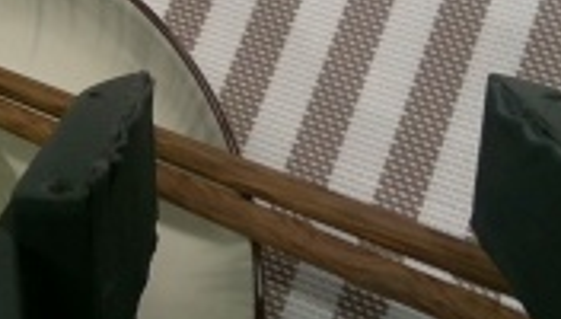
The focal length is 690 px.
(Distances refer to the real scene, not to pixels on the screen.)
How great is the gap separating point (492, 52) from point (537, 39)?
0.037 feet

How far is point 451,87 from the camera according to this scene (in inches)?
6.75

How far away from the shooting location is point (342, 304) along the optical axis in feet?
0.548

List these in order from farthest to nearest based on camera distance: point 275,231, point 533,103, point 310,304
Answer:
1. point 310,304
2. point 275,231
3. point 533,103

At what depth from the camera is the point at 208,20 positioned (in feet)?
0.597

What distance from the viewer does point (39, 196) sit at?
2.80 inches

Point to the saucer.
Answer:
(62, 7)

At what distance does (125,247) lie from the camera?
83 millimetres

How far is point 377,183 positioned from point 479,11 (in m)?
0.051

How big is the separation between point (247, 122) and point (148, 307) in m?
0.051

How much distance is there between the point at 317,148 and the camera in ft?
0.569

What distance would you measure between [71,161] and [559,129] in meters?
0.058

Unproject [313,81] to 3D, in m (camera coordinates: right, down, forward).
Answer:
(0.009, -0.020, 0.176)

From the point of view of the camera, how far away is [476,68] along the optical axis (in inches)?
6.74

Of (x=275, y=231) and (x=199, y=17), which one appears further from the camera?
(x=199, y=17)

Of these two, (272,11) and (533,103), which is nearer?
(533,103)

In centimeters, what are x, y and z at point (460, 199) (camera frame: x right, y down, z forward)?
(4.3, 0.9, 16.7)

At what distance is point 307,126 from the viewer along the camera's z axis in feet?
0.572
